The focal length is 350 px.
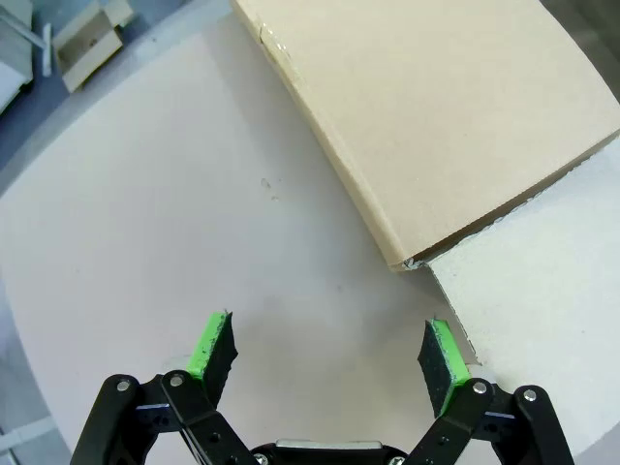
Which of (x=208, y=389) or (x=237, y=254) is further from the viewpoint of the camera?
(x=237, y=254)

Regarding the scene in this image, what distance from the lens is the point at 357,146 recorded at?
0.438 ft

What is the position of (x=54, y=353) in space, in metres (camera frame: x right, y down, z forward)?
(-0.251, 0.114, 0.268)

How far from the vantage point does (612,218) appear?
0.12m

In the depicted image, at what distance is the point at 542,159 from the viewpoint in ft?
0.39

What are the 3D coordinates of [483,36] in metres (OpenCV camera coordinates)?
(0.079, -0.091, 0.127)

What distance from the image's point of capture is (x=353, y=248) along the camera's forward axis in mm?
240

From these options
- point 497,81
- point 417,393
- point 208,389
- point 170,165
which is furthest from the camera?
point 170,165

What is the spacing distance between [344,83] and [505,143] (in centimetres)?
7.1

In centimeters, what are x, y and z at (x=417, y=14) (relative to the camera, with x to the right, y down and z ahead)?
(4.9, -10.3, 13.4)

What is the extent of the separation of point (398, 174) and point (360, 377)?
6.18 inches

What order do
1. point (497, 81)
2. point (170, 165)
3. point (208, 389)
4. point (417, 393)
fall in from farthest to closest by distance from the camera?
point (170, 165) → point (417, 393) → point (497, 81) → point (208, 389)

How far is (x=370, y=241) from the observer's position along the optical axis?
0.24 metres

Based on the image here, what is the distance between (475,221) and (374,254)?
0.12 m

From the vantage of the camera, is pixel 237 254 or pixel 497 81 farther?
pixel 237 254

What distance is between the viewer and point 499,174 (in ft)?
0.40

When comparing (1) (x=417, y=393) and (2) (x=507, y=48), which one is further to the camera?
(1) (x=417, y=393)

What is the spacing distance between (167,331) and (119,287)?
0.191 ft

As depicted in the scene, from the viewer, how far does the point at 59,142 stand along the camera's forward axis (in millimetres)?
291

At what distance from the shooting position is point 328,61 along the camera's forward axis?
0.14 m

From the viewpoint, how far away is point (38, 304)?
0.905ft

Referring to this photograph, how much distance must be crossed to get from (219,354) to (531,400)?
10.6 centimetres

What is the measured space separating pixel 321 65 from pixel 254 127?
129 millimetres
